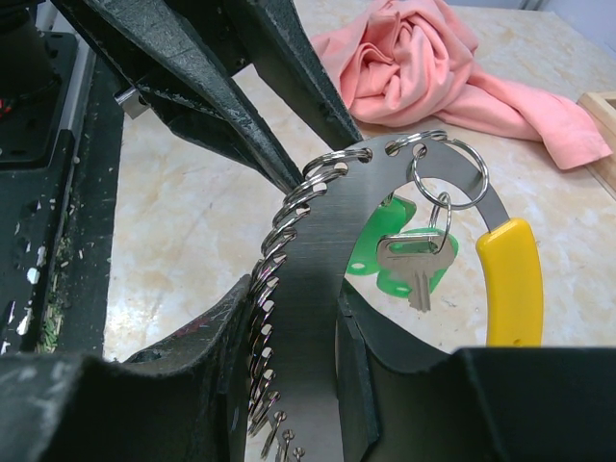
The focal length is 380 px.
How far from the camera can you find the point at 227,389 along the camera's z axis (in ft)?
0.269

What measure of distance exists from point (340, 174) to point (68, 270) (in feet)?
0.763

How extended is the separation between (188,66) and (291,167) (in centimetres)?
4.0

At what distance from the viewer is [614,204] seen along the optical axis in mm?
365

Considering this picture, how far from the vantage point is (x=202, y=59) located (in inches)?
4.15

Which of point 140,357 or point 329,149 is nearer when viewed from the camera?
point 140,357

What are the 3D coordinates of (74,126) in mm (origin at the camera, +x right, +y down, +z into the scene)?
(-206, -95, 330)

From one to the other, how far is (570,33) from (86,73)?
730 mm

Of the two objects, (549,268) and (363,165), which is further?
(549,268)

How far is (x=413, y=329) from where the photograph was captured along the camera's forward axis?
0.836ft

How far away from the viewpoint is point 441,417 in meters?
0.047

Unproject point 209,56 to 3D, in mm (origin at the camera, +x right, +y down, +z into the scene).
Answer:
(-28, -51, 107)

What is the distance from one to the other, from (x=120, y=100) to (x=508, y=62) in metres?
0.552

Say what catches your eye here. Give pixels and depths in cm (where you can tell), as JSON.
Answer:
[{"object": "green-headed key", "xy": [399, 252], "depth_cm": 14.8}, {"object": "keyring", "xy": [443, 224]}]

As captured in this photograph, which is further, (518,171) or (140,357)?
(518,171)

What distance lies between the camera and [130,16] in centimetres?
10.0

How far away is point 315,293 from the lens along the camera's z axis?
121mm

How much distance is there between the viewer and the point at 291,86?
12.4 centimetres
